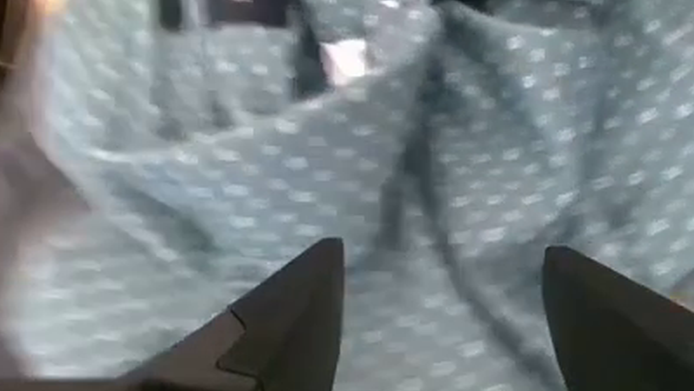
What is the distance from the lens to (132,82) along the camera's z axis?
204 millimetres

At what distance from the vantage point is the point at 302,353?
75 mm

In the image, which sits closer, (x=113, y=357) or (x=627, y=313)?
(x=627, y=313)

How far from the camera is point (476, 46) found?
6.98 inches

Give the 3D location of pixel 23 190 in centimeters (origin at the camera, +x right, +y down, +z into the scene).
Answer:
(-13.2, -0.2, 24.0)

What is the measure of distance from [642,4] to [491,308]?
4.57 inches

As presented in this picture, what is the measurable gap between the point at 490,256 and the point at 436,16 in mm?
78

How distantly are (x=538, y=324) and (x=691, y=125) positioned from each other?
8.0 cm

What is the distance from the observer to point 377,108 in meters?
0.17

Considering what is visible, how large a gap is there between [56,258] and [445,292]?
14.0 cm

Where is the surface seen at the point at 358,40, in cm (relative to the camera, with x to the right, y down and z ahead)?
(0.4, -5.1, 18.5)

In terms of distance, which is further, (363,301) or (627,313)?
(363,301)

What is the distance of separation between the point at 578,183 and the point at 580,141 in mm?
14

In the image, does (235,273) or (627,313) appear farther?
(235,273)

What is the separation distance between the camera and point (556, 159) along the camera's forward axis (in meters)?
0.18

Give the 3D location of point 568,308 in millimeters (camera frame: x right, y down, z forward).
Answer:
(37, 19, 92)

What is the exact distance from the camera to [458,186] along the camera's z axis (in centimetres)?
18.4

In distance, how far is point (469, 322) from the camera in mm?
185

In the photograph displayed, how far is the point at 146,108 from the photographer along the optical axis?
199mm

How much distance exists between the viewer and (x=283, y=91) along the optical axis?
0.18 m

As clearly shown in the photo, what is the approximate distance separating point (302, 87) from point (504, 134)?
2.73 inches
